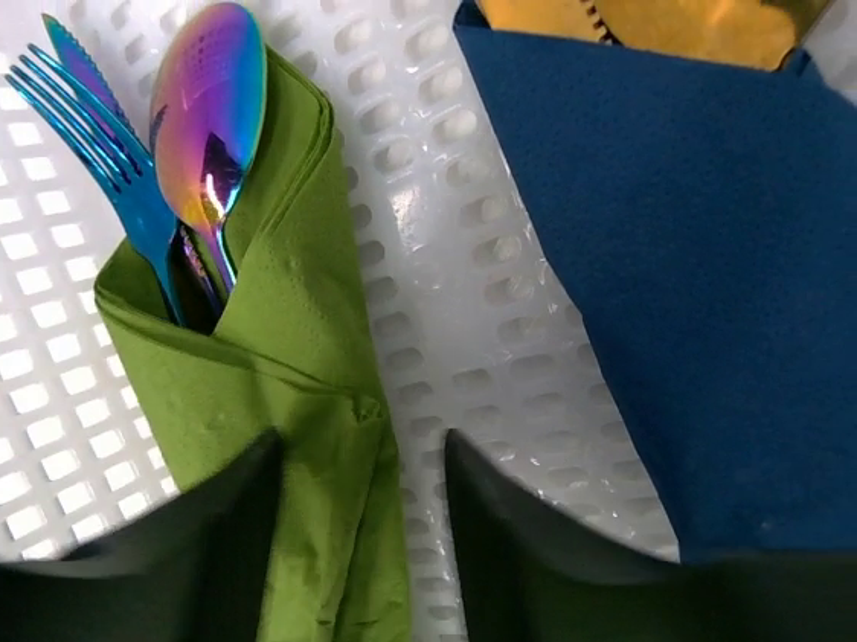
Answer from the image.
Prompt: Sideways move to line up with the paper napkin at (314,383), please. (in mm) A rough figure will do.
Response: left 10

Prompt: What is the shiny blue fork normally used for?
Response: Picking up and eating food

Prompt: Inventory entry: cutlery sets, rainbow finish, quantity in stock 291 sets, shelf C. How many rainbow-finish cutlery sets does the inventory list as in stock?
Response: 291 sets

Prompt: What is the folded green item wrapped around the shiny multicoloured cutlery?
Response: It is a napkin folded into a cutlery pouch.

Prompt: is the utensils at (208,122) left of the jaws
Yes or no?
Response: yes

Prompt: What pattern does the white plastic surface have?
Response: It has rows of small rounded holes.

